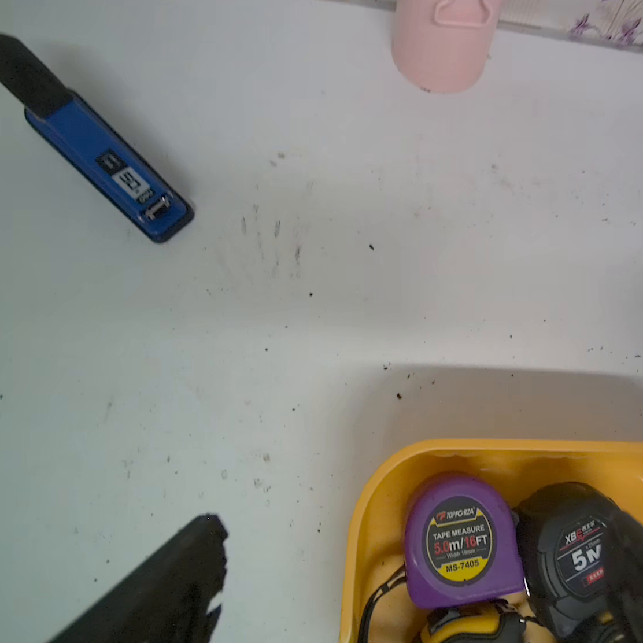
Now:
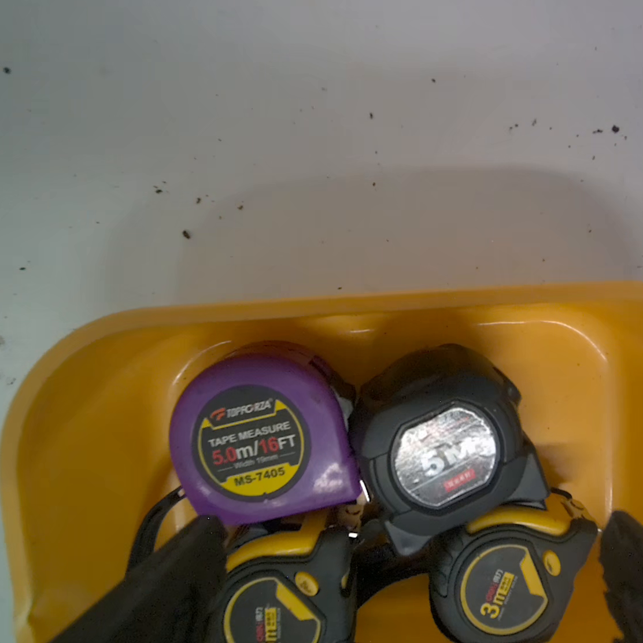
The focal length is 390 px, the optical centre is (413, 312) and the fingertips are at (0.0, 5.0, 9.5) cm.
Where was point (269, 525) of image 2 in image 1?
[462, 608]
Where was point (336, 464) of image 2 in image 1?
[511, 560]
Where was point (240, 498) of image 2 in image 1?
[448, 582]
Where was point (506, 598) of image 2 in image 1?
out of view
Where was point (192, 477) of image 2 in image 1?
[420, 562]
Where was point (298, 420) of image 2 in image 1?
[489, 524]
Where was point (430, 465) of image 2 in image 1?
[578, 561]
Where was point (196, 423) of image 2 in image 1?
[426, 521]
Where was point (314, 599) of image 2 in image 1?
out of view
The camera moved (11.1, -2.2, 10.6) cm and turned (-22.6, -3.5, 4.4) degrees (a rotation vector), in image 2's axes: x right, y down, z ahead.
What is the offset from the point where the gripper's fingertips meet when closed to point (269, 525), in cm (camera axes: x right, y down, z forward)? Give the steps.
Match in image 1: (462, 608)
Lens distortion: small
Without the rotation = (462, 608) rotated by (22.6, 3.5, -4.4) degrees = (489, 411)
Parallax in x = 489 - 269 = 220 px
Pixels from centre = 489 - 413 = 76 px
Depth = (focal length * move right - pixels from centre * move ahead) / parallax = (390 * 11.1 - 76 * 10.6) / 220 = (4329 - 805.6) / 220 = 3523.4 / 220 = 16.0 cm
Right of the camera ~ -5.9 cm
Down from the camera ~ 8.2 cm
Offset = (right, down, depth) - fingertips = (-5.9, 8.2, 16.0) - (0.0, 5.0, 9.5) = (-5.9, 3.2, 6.5) cm
Between the fingers? no
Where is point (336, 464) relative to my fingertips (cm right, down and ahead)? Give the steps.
Match in image 1: (511, 560)
Lens distortion: small
Without the rotation = (511, 560) rotated by (22.6, 3.5, -4.4) degrees = (532, 374)
Parallax in x = 532 - 336 = 196 px
Pixels from centre = 532 - 413 = 119 px
Depth = (focal length * move right - pixels from centre * move ahead) / parallax = (390 * 11.1 - 119 * 10.6) / 196 = (4329 - 1261.4) / 196 = 3067.6 / 196 = 15.7 cm
Right of the camera ~ -3.1 cm
Down from the camera ~ 5.7 cm
Offset = (right, down, depth) - fingertips = (-3.1, 5.7, 15.7) - (0.0, 5.0, 9.5) = (-3.1, 0.7, 6.2) cm
Between the fingers? no
